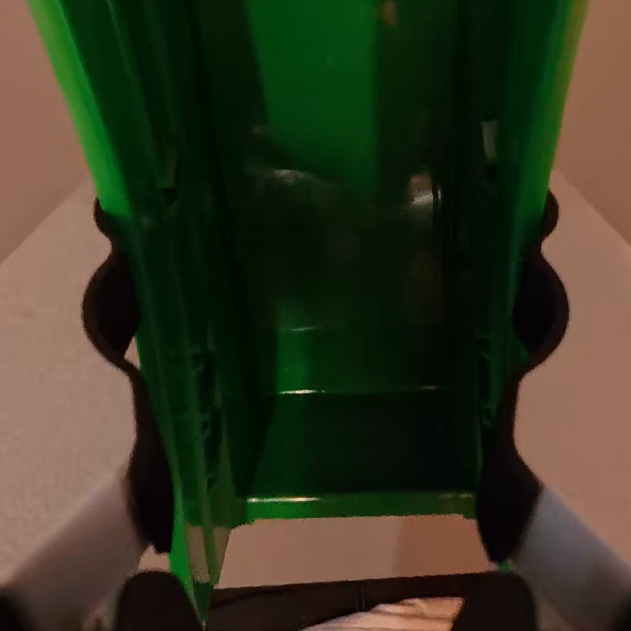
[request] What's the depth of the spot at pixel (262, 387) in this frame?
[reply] 242 millimeters
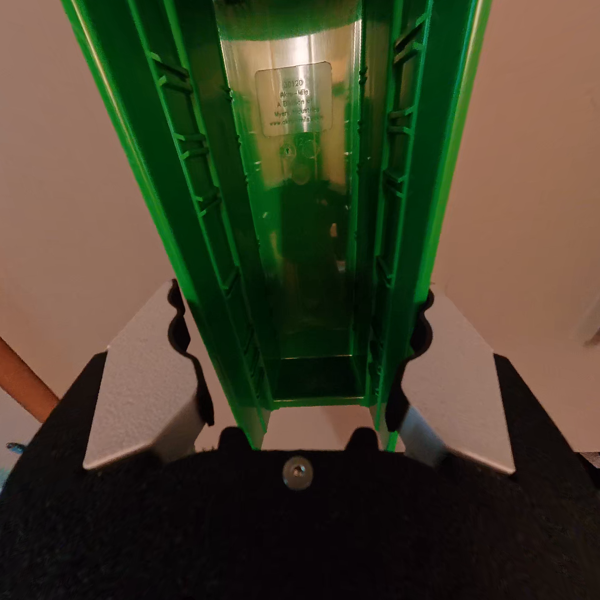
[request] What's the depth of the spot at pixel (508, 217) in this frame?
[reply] 186 millimeters
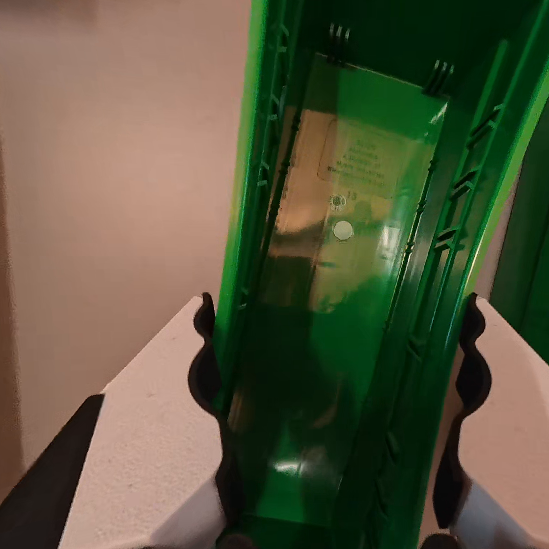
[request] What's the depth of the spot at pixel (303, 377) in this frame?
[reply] 221 millimeters
